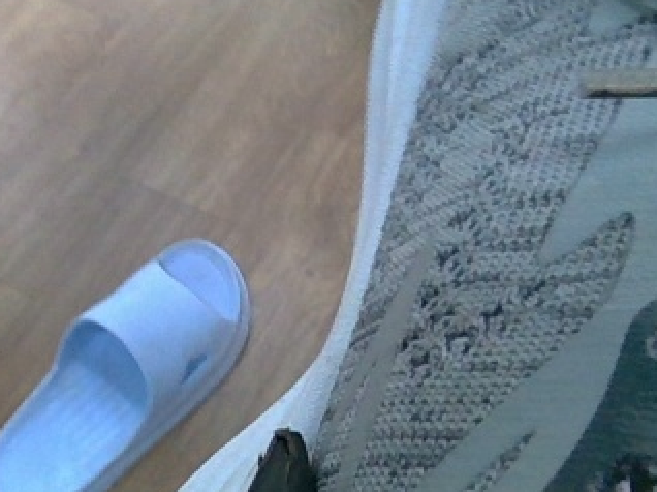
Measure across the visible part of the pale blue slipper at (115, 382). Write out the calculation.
True size ≈ 10.0 cm
Endpoints: (68, 331), (165, 435)
Size in the image = sqrt((165 - 68)^2 + (435 - 331)^2) = 142 px
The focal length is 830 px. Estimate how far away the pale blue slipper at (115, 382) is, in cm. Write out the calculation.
Depth = focal length * true size / size in the image = 830 * 10.0 / 142 = 58.5 cm
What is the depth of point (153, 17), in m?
0.813
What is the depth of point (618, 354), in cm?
7.1
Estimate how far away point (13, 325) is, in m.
0.632
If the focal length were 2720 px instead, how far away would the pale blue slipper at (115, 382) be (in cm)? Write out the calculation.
Depth = focal length * true size / size in the image = 2720 * 10.0 / 142 = 191.5 cm
